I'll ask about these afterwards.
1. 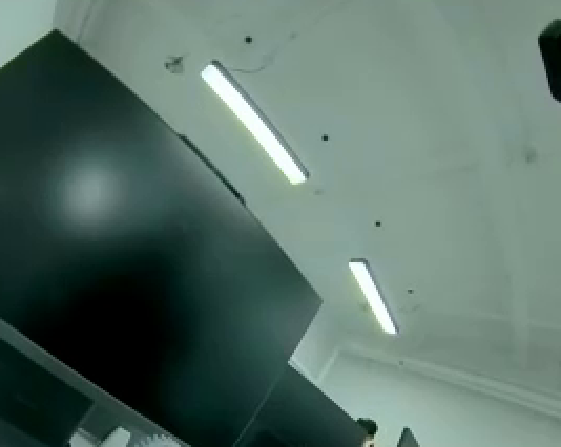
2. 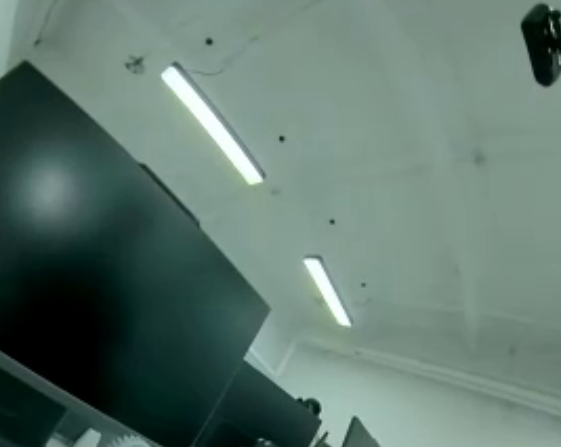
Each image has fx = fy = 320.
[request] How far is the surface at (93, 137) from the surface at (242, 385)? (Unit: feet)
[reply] 3.1 feet
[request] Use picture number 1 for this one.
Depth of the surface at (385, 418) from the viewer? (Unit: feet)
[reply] 12.4 feet
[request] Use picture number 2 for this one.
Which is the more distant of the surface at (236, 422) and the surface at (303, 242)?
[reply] The surface at (303, 242)
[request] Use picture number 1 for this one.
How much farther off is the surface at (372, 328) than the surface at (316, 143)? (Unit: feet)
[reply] 5.1 feet
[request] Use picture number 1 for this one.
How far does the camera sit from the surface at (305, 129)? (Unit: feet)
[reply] 10.7 feet
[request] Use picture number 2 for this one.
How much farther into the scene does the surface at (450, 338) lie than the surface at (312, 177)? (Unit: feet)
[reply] 2.4 feet
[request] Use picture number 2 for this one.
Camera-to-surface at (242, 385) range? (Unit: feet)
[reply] 3.4 feet
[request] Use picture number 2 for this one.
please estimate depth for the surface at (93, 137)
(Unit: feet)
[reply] 1.2 feet
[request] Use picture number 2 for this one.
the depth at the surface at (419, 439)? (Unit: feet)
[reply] 11.1 feet
